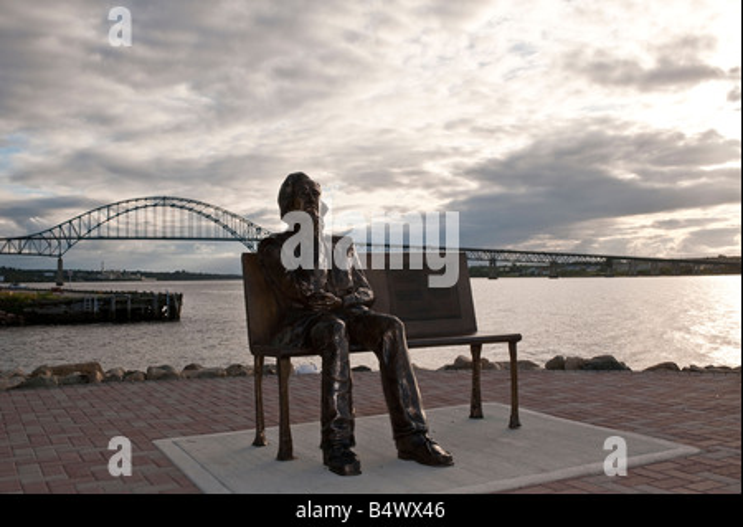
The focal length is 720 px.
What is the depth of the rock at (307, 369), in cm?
882.0
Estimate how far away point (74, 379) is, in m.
7.680
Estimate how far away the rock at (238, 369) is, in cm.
852.3
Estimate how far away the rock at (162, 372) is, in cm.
810.9
